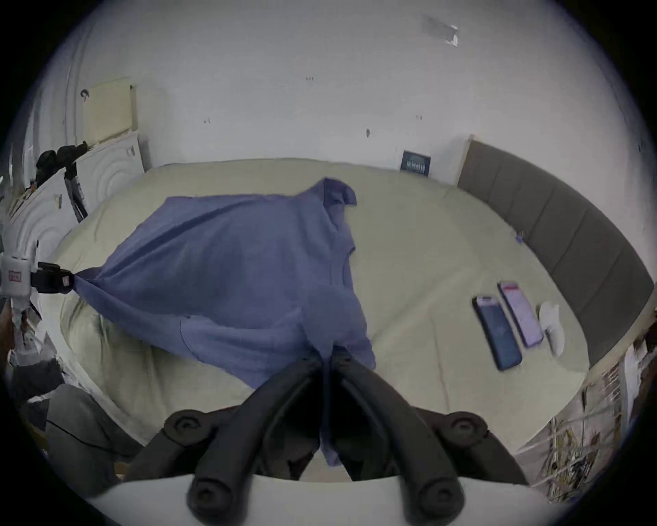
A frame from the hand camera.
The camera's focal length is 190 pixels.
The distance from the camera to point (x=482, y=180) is 68.9 cm.
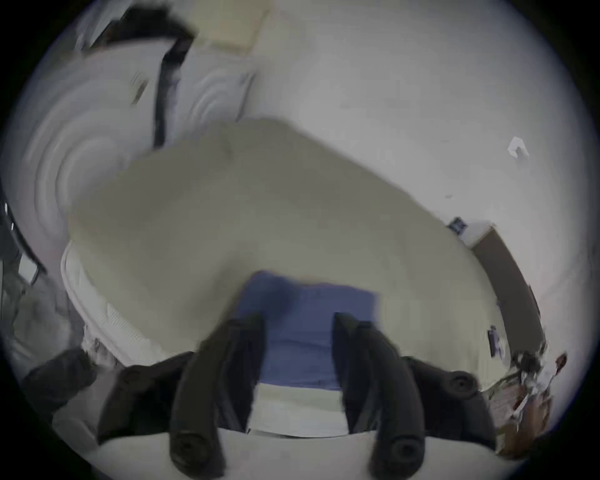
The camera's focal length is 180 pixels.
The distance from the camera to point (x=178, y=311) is 20.6 cm.
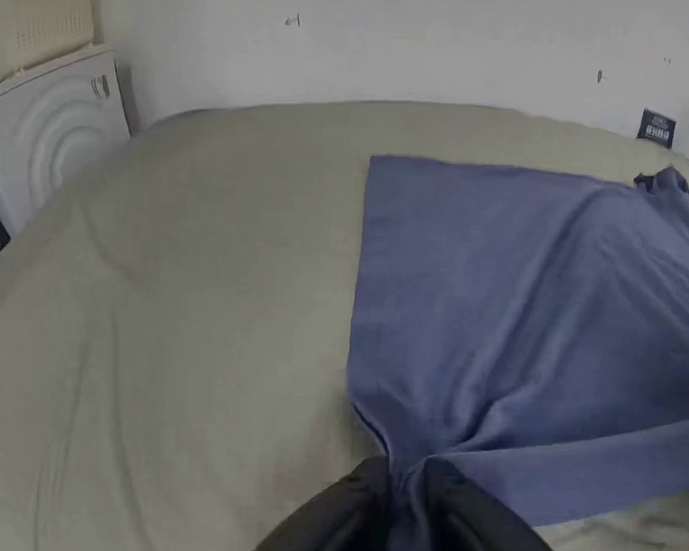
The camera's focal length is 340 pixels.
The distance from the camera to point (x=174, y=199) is 43.7 cm.
